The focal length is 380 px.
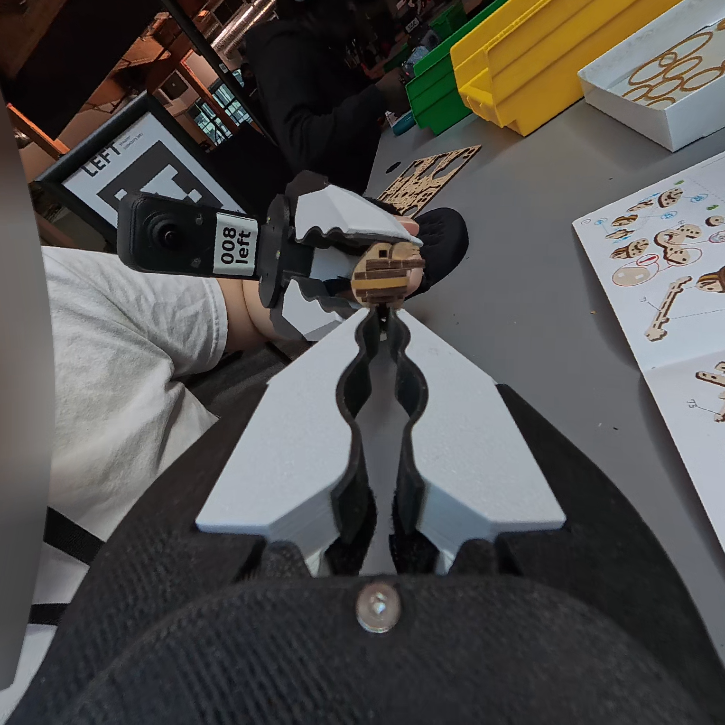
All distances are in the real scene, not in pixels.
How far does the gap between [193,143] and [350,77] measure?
59.5cm

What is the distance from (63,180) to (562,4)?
0.776 m

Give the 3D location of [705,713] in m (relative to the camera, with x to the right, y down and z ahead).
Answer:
(0.040, 0.040, 0.044)

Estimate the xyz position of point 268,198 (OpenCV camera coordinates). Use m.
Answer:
(-0.336, -0.611, 1.395)

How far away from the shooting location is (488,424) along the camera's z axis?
0.270 ft

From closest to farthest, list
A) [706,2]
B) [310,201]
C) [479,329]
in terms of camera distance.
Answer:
[310,201] → [479,329] → [706,2]

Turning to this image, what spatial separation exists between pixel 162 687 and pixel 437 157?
65.0cm

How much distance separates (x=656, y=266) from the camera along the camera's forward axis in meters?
0.193

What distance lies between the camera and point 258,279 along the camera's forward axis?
11.11 inches

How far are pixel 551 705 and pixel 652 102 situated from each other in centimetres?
43.9

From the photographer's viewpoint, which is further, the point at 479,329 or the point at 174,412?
the point at 174,412

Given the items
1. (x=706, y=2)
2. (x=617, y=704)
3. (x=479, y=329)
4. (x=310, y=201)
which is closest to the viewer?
(x=617, y=704)

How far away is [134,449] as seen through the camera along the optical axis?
1.047ft

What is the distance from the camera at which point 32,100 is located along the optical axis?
14.358 ft

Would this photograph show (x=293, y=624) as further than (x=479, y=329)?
No

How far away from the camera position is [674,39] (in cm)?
33.5

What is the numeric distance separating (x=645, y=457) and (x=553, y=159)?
317 mm

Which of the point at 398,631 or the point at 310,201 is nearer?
the point at 398,631

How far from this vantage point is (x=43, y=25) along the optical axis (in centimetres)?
387.3

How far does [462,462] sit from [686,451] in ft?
0.413

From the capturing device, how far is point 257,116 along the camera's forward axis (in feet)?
4.905

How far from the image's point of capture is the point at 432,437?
0.263 ft

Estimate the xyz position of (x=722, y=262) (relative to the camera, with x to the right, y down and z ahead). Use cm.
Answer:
(17.5, -4.9, 17.1)
